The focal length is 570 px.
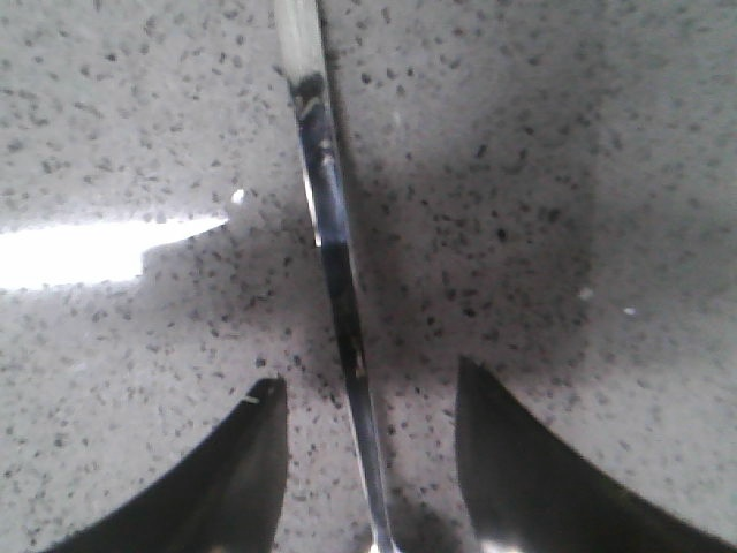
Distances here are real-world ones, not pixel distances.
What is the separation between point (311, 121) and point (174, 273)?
4.8cm

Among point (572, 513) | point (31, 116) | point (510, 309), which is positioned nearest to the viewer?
point (572, 513)

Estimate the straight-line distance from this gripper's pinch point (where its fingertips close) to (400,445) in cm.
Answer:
3.9

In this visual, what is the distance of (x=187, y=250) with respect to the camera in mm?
132

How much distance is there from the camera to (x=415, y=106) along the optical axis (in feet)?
0.414

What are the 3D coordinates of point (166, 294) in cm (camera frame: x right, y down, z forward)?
(-4.7, 0.7, 13.5)

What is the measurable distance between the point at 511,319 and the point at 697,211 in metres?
0.051

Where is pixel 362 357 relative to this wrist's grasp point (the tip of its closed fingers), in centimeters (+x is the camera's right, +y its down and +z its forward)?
(-0.4, -0.8, 2.6)

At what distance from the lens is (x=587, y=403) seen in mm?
151

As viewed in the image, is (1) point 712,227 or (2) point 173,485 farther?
(1) point 712,227

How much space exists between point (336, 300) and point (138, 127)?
59 mm

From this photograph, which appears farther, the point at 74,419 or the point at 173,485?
the point at 74,419

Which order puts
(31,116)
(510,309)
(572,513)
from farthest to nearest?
(510,309), (31,116), (572,513)

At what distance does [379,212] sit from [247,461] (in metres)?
0.068

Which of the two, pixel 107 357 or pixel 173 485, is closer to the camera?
pixel 173 485

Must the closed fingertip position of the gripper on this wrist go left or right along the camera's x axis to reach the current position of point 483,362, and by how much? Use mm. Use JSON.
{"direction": "right", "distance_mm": 27}

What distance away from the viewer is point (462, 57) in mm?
124

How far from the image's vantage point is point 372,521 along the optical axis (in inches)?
6.20

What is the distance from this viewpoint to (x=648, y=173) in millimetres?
134

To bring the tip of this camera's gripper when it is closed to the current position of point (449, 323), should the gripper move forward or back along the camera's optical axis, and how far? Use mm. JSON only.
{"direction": "forward", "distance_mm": 25}

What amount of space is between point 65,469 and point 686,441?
0.166 meters

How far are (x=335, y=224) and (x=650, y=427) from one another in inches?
4.03

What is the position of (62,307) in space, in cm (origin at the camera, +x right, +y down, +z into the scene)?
(-7.1, 1.0, 13.4)

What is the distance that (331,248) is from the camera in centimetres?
13.4

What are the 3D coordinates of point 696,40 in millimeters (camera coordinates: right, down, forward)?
(73, -49, 126)

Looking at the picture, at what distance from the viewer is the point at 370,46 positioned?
12.2 cm

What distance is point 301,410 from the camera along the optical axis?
0.146 metres
